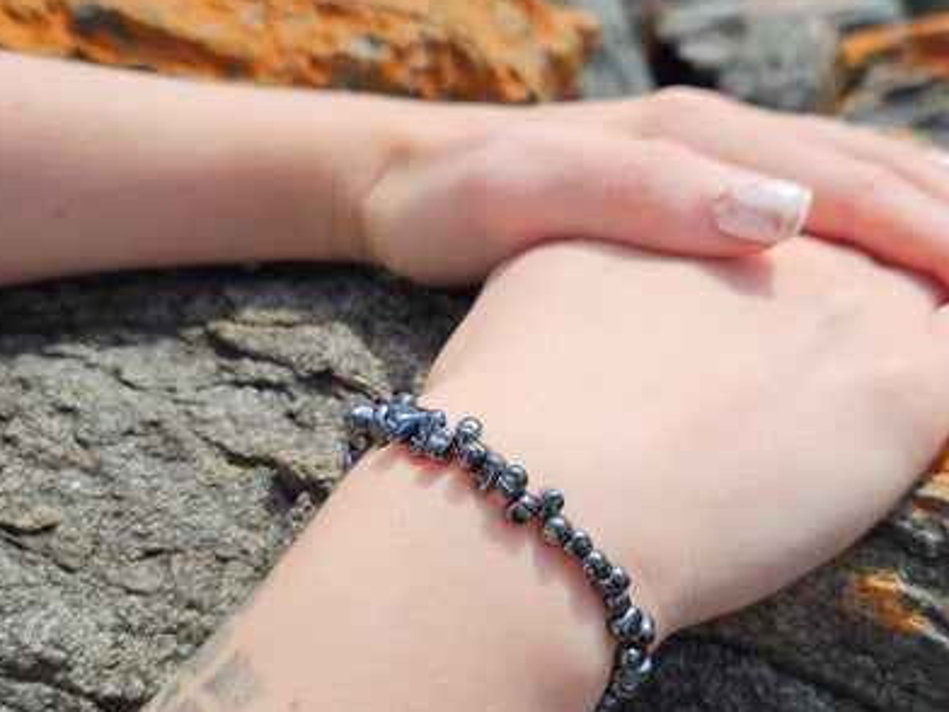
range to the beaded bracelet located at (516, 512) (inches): 9.0
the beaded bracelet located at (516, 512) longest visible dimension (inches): 2.5
